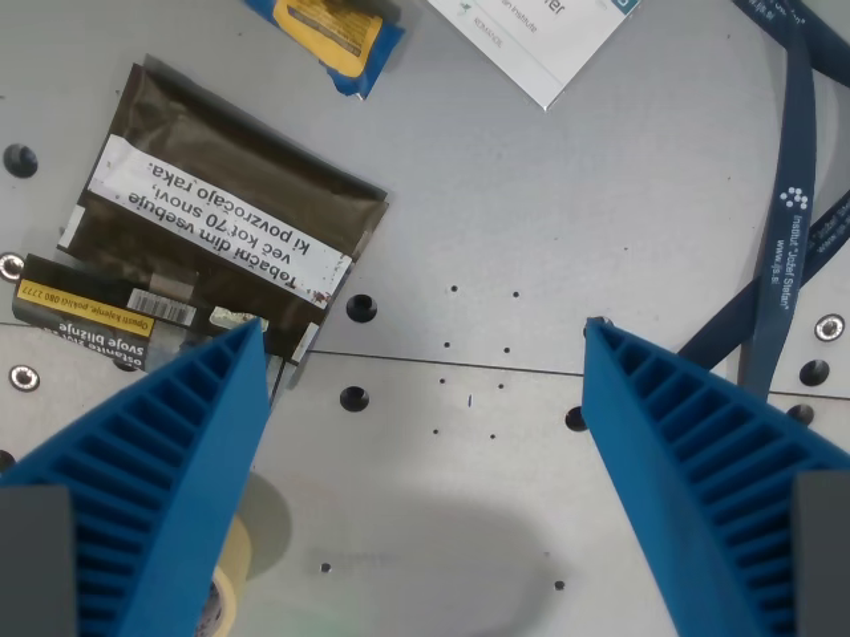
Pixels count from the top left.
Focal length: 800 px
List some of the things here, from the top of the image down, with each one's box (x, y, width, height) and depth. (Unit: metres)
1. blue yellow packet: [244, 0, 160, 98], 0.380 m
2. dark blue lanyard: [680, 0, 170, 394], 0.468 m
3. dark blue lanyard: [741, 20, 76, 378], 0.441 m
4. brown tobacco pouch: [58, 65, 328, 296], 0.435 m
5. roll of tape: [195, 516, 57, 121], 0.482 m

